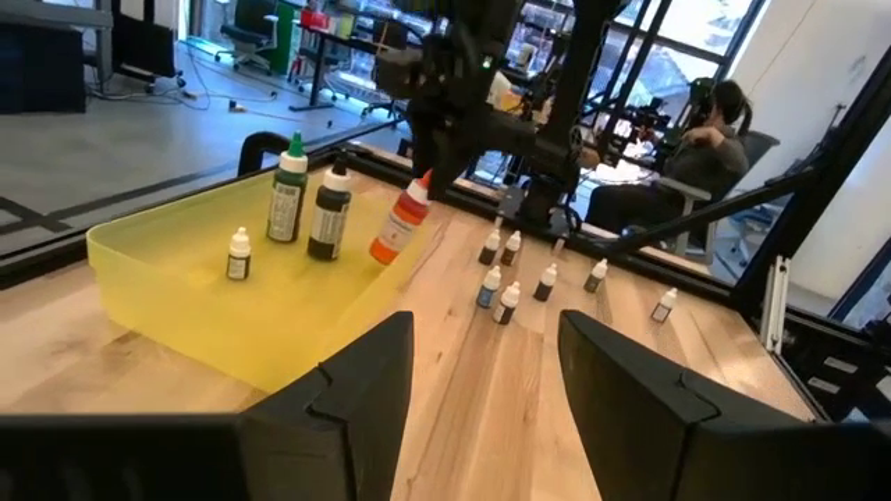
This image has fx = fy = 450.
1. If the image were flipped top to bottom before planning, on which side, right or left, would the green bottle seen at (288, 183) appear?
(a) left
(b) right
a
2. With x growing to the right, is centre_x minus the yellow tray seen at (265, 326)'s x greater than zero?
(a) no
(b) yes
b
3. Judging by the camera image, is 'the gripper is not to the left of the green bottle seen at (288, 183)' true or false?
(a) false
(b) true
b
4. Is the right half of the image free of the part of the yellow tray seen at (265, 326)?
(a) no
(b) yes
b
